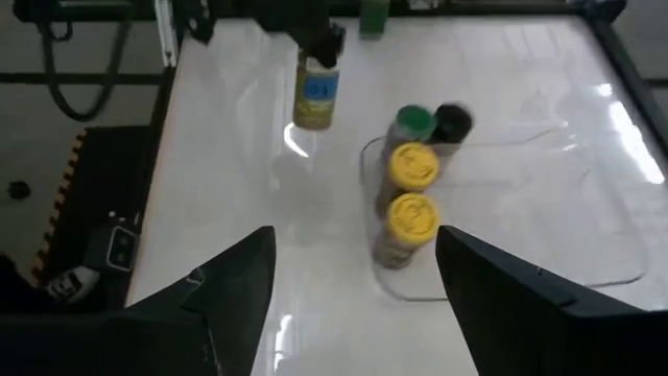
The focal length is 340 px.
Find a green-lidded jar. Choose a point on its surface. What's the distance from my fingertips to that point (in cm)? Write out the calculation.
Where the fingertips would meet: pixel (364, 246), depth ≈ 10.9 cm
Green-lidded jar: pixel (372, 26), depth ≈ 55.8 cm
Ahead = object depth - fingertip depth = 55.8 - 10.9 = 44.9 cm
Right of the fingertips ≈ 5.6 cm
Down from the fingertips ≈ -28.3 cm
Straight-line distance = √(ahead² + right² + down²) = √(44.9² + 5.6² + (-28.3)²) = 53.4 cm
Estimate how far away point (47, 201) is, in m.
1.310
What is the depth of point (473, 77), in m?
0.552
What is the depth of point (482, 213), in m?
0.444
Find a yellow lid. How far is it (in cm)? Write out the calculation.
Pixel: (413, 161)
Edges: (396, 149), (430, 183)
Size in pixels = √((430 - 396)² + (183 - 149)²) = 48 px
Physical size ≈ 4.8 cm
Distance = focal length · physical size / size in pixels = 340 · 4.8 / 48 = 34.0 cm
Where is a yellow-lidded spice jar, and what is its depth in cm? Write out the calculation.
Pixel: (413, 218)
Edges: (385, 222), (428, 240)
Size in pixels = √((428 - 385)² + (240 - 222)²) = 47 px
Physical size ≈ 4.2 cm
Distance = focal length · physical size / size in pixels = 340 · 4.2 / 47 = 30.4 cm
